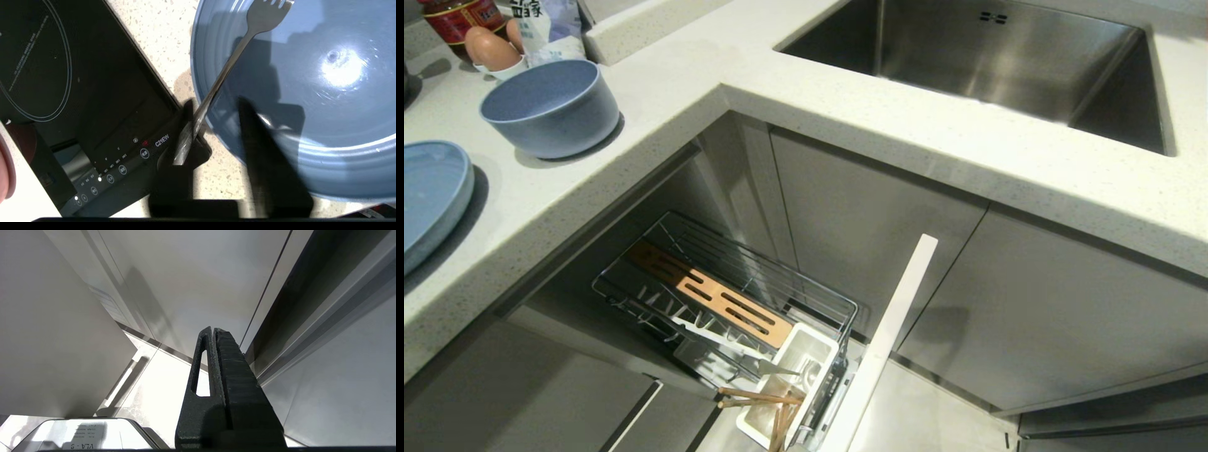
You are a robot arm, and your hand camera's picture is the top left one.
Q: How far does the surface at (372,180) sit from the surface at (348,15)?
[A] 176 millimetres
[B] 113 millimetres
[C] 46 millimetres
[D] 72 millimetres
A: [B] 113 millimetres
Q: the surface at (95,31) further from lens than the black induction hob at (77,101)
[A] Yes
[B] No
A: [B] No
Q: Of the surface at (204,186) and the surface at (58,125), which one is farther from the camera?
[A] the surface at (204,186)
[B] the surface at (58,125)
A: [B] the surface at (58,125)
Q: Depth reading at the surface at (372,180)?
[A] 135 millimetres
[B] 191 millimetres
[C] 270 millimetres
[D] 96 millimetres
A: [A] 135 millimetres
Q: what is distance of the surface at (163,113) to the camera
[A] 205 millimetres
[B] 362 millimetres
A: [A] 205 millimetres
